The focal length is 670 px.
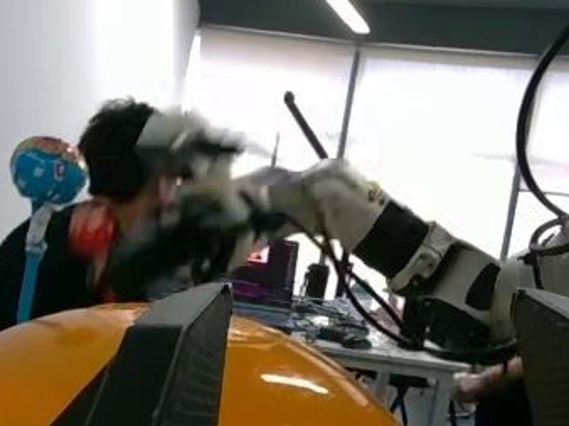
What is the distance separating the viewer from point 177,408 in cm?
6.9

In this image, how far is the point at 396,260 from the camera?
46.2 centimetres

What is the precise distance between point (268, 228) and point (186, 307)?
1.330 feet

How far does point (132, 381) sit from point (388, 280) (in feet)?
1.351

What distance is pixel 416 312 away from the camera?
1.504 ft

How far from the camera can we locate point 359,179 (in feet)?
1.567

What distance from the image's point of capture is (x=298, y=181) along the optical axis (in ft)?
1.592

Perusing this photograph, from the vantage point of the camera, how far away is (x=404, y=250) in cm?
46.0

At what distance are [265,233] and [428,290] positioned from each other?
0.127m

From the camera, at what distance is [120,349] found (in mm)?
74

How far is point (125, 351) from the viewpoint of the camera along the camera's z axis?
2.90 inches

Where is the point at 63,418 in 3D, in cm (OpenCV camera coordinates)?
(-2.3, 2.1, 6.9)

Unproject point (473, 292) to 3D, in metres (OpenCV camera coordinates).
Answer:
(0.128, 0.054, 0.438)

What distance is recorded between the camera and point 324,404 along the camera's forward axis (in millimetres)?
152

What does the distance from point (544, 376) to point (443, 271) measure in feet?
1.211

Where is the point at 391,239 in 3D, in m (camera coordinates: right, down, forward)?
(0.075, 0.019, 0.463)
